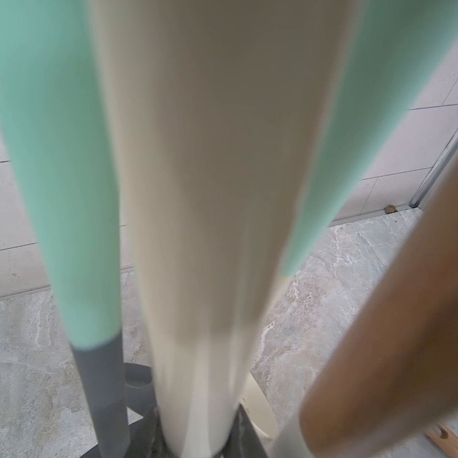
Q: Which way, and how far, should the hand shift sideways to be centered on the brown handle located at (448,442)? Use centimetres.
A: right by 27.2
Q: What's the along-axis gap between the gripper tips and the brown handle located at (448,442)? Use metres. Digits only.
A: 0.123
